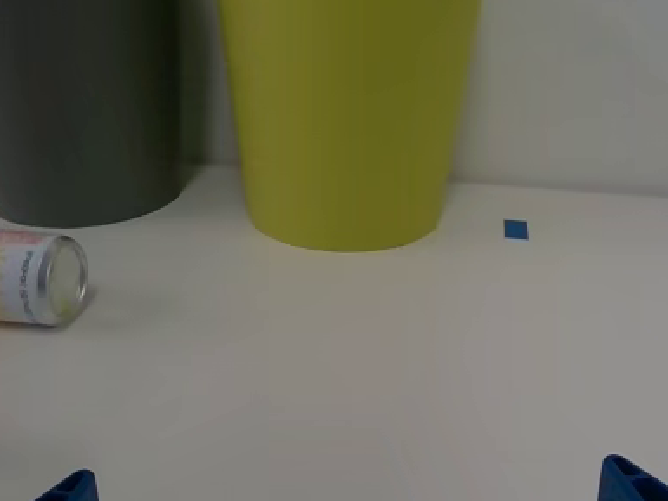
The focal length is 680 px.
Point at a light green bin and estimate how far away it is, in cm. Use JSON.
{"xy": [347, 77], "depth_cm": 43.2}
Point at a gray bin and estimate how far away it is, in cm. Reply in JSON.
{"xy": [66, 59], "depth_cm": 45.7}
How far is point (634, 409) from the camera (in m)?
0.346
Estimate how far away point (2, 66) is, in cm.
45.2
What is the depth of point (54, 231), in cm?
52.3
